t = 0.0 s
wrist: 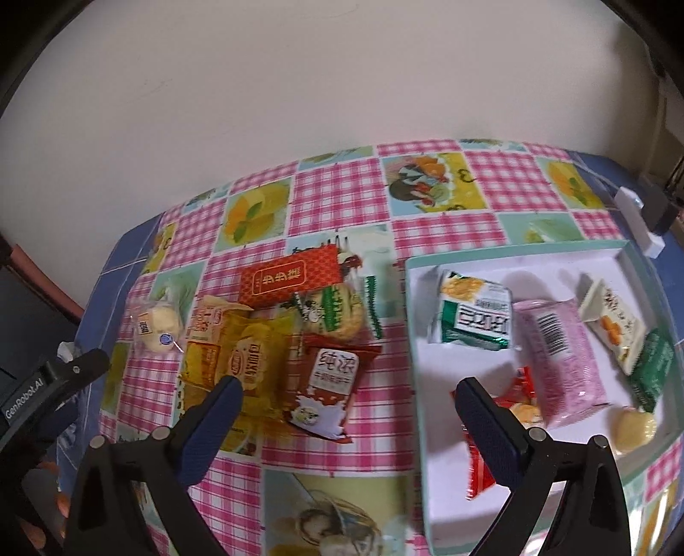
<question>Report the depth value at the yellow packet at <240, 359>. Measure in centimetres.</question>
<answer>18.5</answer>
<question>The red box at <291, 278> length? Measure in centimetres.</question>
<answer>11.2</answer>
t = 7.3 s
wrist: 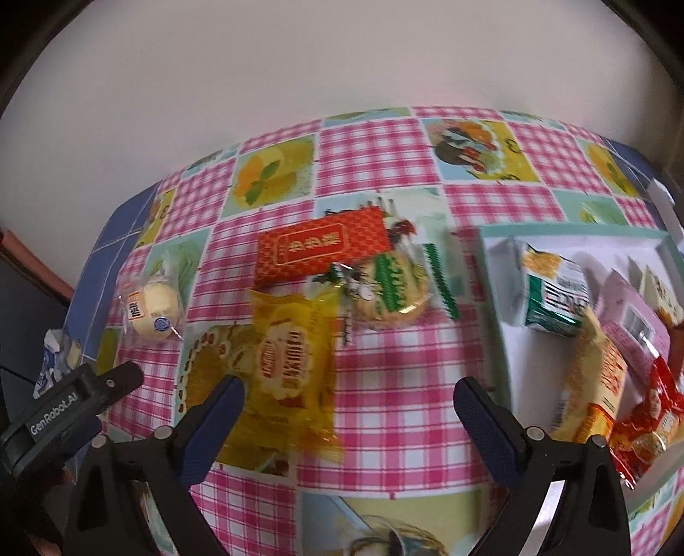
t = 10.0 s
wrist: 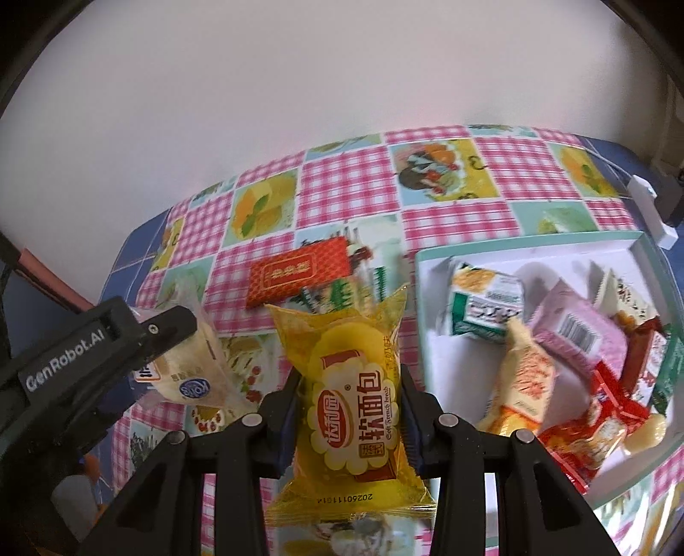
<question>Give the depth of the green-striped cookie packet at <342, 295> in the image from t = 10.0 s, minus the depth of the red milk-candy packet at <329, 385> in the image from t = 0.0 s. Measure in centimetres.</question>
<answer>3.6</answer>
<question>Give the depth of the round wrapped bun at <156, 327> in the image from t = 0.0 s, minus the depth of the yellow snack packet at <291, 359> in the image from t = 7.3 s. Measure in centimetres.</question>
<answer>10.8</answer>
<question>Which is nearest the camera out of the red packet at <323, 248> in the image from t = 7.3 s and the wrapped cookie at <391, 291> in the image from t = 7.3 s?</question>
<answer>wrapped cookie</answer>
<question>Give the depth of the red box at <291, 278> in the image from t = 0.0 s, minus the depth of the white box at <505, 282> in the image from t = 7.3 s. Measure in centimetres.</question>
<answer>11.2</answer>
